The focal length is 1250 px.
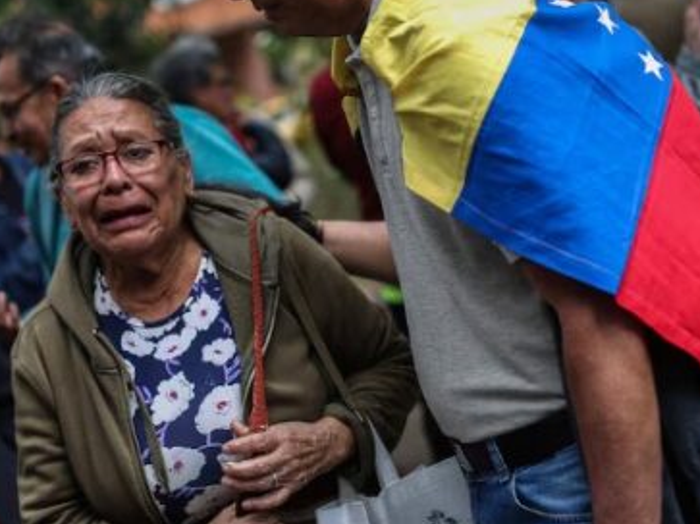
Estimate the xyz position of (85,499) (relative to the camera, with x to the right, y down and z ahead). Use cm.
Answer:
(-54, 49, 257)

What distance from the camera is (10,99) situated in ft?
12.8

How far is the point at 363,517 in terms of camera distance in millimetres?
2231

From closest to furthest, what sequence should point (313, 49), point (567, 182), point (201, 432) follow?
point (567, 182), point (201, 432), point (313, 49)

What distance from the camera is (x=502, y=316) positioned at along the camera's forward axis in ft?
6.31

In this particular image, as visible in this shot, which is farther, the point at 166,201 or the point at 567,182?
the point at 166,201

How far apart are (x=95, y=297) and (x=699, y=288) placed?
1314 millimetres

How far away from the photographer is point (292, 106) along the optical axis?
1612 centimetres

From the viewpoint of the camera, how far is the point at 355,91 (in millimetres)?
2090

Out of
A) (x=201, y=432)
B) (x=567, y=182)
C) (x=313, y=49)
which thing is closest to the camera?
(x=567, y=182)

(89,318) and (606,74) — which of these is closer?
(606,74)

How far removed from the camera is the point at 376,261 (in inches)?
110

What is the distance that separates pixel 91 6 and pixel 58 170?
813 cm

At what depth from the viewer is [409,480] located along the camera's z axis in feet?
7.36

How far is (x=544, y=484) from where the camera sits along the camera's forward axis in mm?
1970

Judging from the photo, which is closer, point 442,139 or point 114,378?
point 442,139

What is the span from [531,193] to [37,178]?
8.25ft

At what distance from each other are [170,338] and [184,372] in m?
0.08

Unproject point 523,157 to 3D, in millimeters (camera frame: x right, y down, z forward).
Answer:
(242, -147, 1754)

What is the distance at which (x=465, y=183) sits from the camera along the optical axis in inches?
70.5

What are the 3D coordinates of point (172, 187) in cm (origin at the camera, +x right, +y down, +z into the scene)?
(-38, -16, 263)

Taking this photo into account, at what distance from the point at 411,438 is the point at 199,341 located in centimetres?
54

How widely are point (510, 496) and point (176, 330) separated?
2.75ft
